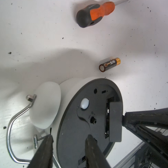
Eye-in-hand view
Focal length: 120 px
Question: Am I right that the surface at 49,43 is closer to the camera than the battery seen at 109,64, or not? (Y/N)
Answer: Y

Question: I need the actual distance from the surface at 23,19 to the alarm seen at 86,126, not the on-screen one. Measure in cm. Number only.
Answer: 13.6

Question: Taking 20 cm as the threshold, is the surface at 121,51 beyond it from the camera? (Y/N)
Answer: Y

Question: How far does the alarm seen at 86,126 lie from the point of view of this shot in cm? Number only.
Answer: 13.9

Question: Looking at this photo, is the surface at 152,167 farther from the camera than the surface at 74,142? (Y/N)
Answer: Y

